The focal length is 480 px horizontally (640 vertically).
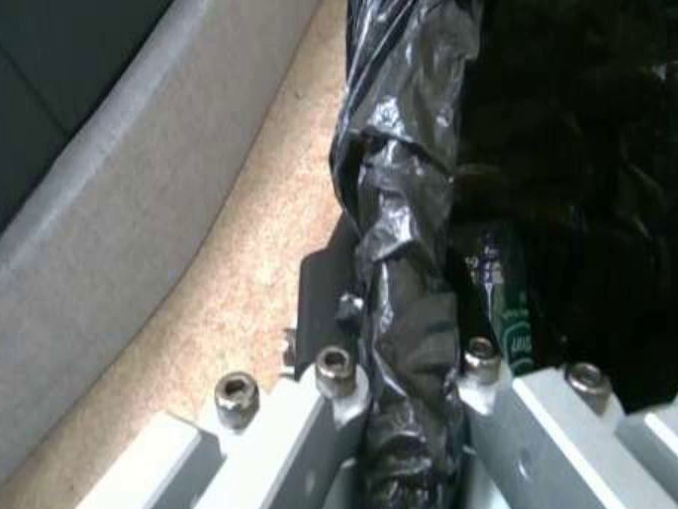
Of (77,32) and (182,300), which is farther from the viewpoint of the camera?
(182,300)

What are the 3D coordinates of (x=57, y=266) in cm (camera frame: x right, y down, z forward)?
(-28.2, 0.9, 46.9)

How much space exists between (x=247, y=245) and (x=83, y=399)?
239 millimetres

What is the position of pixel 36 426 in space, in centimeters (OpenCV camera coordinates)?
(-34.7, 14.7, 53.6)

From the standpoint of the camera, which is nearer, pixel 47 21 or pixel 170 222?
pixel 47 21

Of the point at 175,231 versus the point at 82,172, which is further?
the point at 175,231

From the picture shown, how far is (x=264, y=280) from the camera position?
568 millimetres

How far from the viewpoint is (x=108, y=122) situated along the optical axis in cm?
47.1

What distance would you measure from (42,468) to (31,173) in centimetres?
26.5

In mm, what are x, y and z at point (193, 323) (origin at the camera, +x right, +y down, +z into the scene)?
(-173, 61, 569)

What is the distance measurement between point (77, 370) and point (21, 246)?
5.92 inches

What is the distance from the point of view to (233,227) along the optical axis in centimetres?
61.6

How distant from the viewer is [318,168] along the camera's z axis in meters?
0.624

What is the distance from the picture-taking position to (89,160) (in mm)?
461

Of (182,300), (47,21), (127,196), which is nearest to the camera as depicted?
(47,21)

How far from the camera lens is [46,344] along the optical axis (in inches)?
19.56

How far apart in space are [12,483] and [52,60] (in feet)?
1.209

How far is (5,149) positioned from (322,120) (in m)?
0.376

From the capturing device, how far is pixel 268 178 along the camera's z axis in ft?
2.099

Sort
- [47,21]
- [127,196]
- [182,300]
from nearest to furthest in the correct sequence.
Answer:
[47,21]
[127,196]
[182,300]

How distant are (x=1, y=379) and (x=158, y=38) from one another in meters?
0.312

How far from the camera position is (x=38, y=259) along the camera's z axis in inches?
17.79

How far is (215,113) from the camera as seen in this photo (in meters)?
0.577
